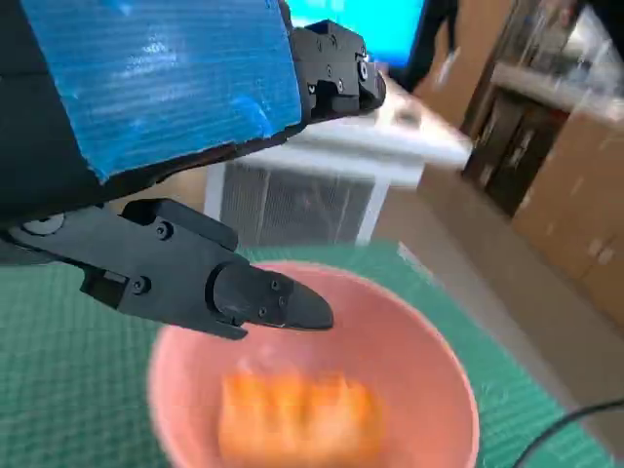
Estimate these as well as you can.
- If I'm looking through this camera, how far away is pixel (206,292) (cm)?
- approx. 9.2 centimeters
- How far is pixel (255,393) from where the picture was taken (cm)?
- approx. 25.7 centimeters
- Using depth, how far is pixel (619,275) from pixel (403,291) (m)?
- approx. 2.192 meters
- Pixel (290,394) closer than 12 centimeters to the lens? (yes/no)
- no
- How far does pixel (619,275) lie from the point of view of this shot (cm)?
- approx. 203.9 centimeters
